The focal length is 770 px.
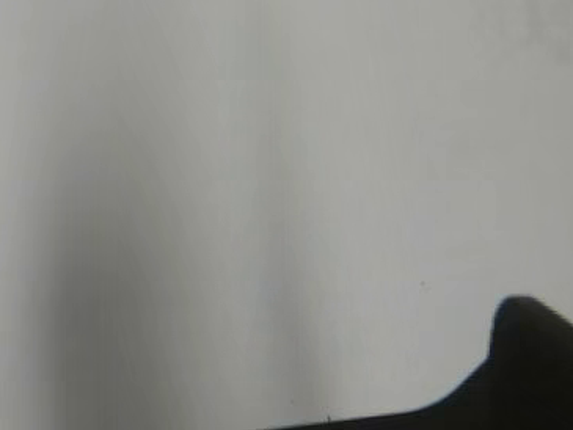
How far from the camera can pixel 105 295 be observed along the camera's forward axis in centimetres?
36.6

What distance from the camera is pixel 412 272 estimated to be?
1.211 feet

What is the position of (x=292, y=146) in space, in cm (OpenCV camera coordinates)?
(0.3, -3.4, 38.3)

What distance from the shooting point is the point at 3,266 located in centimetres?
36.9

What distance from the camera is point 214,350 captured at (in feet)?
1.18

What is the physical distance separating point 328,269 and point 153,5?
0.17 meters

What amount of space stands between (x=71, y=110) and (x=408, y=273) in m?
0.18

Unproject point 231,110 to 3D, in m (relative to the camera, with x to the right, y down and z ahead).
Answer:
(-0.028, -0.053, 0.386)

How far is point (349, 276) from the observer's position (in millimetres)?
369

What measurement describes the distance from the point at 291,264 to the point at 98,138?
0.12m

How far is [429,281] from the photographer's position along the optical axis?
368 millimetres

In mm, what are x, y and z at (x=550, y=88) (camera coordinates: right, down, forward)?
(129, -63, 389)

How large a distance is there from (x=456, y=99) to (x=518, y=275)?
0.09 meters

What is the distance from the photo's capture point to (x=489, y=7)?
398 mm

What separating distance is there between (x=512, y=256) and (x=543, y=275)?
1.5cm

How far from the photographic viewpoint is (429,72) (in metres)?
0.39

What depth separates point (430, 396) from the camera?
0.36 m

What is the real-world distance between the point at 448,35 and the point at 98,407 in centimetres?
24.7
